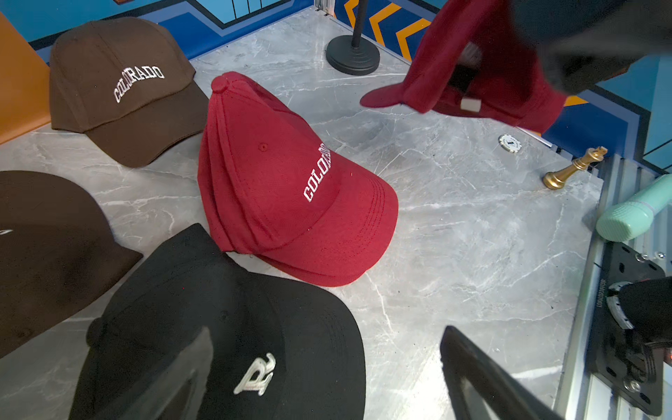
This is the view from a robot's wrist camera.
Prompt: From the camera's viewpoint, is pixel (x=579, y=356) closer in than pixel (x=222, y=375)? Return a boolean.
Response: false

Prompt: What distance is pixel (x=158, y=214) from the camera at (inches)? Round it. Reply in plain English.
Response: Approximately 12 inches.

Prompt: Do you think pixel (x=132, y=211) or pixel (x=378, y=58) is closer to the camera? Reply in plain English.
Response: Pixel (x=132, y=211) is closer to the camera.

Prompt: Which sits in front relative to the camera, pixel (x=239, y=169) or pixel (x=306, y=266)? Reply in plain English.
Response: Going with pixel (x=239, y=169).

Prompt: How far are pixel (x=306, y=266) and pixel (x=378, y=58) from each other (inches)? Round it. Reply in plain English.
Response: Close to 17 inches.

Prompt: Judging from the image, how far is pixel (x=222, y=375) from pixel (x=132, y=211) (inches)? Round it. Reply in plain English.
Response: That's roughly 10 inches.

